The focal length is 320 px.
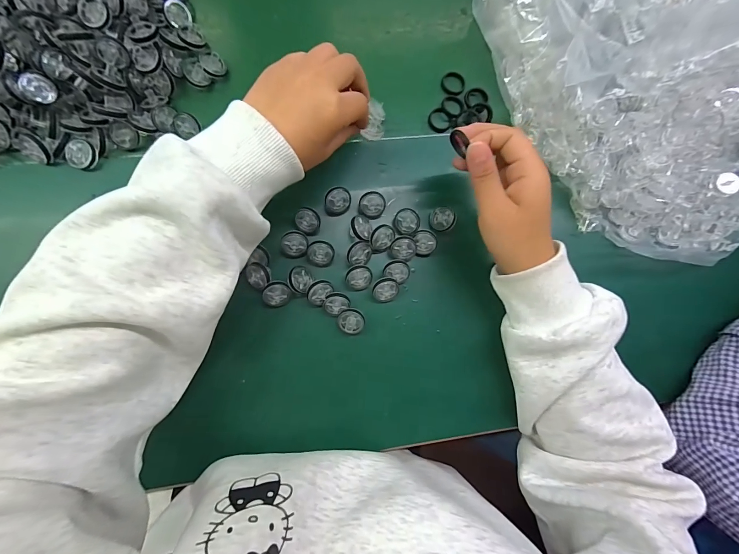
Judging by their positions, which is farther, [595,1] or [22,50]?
[595,1]

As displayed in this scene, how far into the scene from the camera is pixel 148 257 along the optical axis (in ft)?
0.627

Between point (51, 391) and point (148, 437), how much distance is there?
4.87 inches

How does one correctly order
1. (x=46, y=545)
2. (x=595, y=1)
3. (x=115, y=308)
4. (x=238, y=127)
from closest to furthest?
(x=46, y=545)
(x=115, y=308)
(x=238, y=127)
(x=595, y=1)

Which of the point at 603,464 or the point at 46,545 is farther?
the point at 603,464

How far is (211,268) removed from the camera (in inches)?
8.51

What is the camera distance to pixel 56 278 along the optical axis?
0.172m

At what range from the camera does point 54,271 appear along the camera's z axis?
0.173 metres

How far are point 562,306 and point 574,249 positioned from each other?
4.50 inches

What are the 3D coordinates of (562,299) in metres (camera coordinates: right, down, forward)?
(0.152, 0.018, 0.251)

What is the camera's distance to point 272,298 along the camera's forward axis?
28.8cm

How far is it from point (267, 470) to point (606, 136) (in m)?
0.428

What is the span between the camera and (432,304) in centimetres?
31.9

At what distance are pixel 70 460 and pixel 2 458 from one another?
2.5 cm

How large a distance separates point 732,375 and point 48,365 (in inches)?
20.52

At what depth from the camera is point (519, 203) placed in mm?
236

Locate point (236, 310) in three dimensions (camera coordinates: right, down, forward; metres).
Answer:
(-0.121, 0.030, 0.290)

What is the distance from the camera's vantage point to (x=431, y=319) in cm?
31.6

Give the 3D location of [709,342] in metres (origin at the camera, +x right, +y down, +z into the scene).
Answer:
(0.353, 0.068, 0.332)

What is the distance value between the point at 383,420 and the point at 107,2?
1.480 ft

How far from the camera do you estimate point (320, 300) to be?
0.964ft

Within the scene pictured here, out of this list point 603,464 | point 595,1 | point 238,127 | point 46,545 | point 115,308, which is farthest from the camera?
point 595,1

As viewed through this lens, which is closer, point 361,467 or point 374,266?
point 361,467
